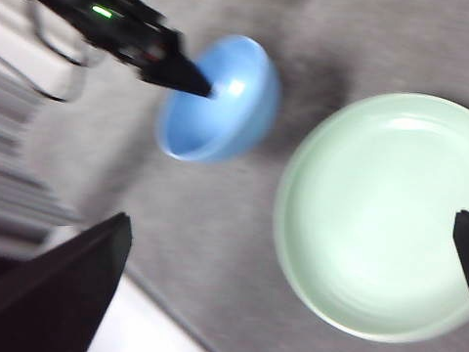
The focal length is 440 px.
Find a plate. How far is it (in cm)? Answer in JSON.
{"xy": [402, 210], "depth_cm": 36.9}
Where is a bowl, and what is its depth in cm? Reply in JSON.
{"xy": [217, 107], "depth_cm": 48.9}
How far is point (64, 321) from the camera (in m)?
0.094
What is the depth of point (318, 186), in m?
0.409
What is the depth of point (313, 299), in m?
0.354
